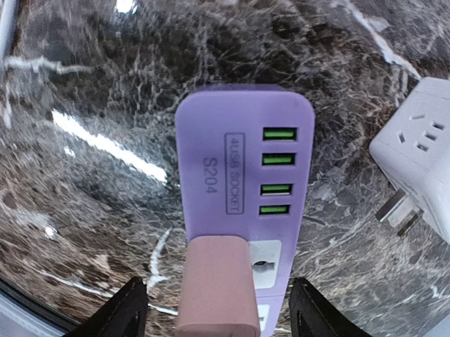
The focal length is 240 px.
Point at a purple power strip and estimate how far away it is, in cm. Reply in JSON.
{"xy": [221, 121], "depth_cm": 7.9}
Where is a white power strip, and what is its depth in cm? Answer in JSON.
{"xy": [410, 149], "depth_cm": 8.1}
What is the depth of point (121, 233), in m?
0.14
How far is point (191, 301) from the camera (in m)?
0.07
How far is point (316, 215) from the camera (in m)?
0.13
